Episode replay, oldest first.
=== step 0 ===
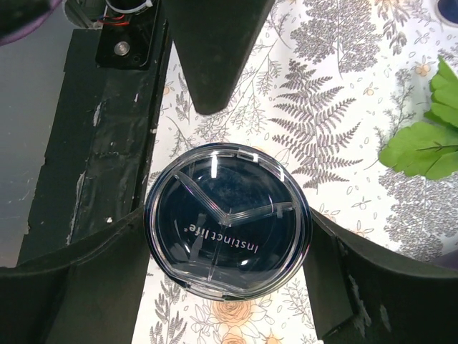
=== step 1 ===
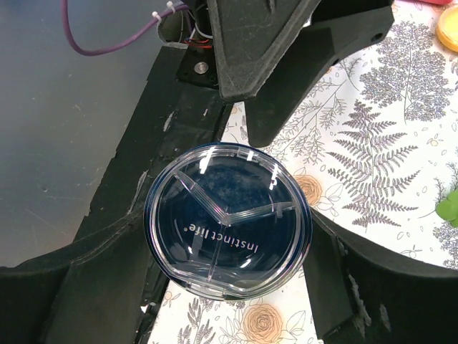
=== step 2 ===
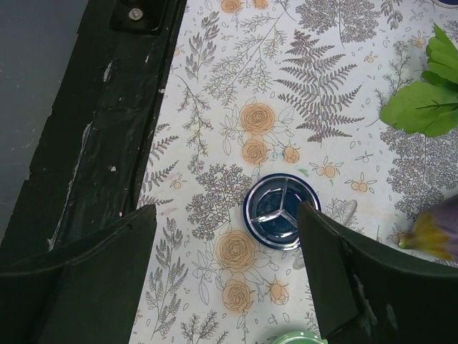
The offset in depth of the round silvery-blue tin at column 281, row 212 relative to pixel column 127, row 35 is -9 cm.
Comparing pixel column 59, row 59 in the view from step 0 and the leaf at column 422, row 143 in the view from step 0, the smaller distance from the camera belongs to the leaf at column 422, row 143 in the view from step 0.
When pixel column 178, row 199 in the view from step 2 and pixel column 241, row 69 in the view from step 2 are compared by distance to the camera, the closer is pixel column 178, row 199 in the view from step 2.
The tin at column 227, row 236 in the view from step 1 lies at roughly 12 cm from the camera.
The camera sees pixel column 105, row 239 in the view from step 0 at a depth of 10 cm.
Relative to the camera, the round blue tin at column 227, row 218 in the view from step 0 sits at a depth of 12 cm.
